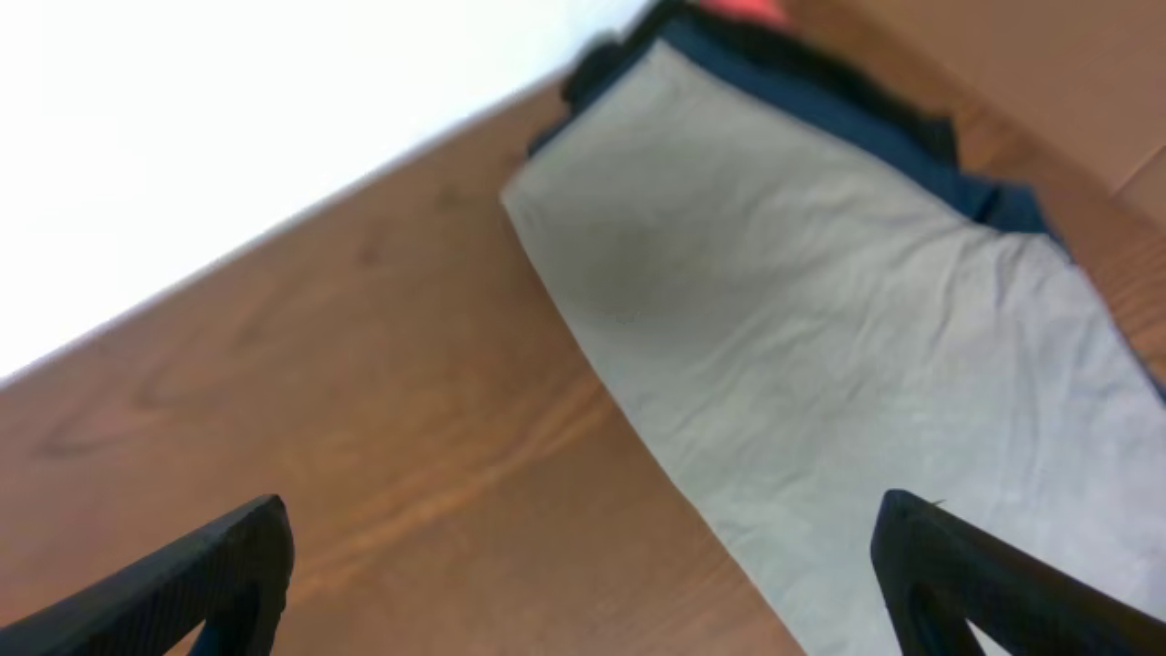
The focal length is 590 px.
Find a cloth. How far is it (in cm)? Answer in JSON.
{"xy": [848, 347], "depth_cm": 42.2}
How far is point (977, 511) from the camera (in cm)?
37.0
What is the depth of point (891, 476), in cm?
39.3
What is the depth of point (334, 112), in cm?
51.8
